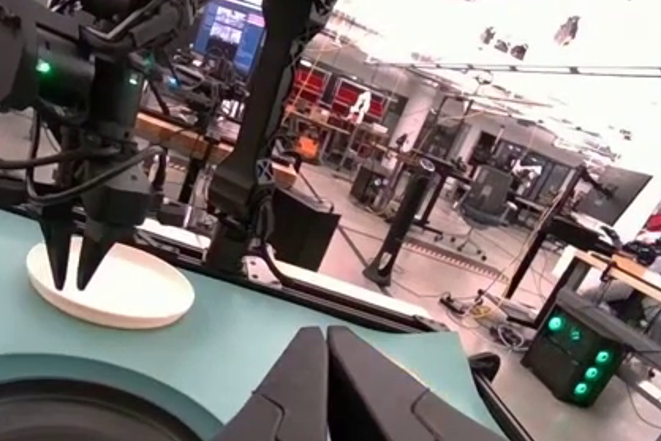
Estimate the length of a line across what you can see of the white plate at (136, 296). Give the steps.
Real span ≈ 17.5 cm
Opposite edges: (29, 271), (193, 298)
Span in the image = √((193 − 29)² + (298 − 271)²) = 166 px
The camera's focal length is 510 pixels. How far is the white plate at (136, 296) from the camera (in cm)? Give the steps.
Distance from the camera = focal length × real span ÷ span in the image = 510 × 17.5 ÷ 166 = 53.8 cm
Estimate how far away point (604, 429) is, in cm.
286.7
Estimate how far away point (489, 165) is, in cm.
479.7
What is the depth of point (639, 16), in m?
4.21
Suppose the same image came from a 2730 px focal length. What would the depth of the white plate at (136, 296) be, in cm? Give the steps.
Distance from the camera = focal length × real span ÷ span in the image = 2730 × 17.5 ÷ 166 = 287.8 cm
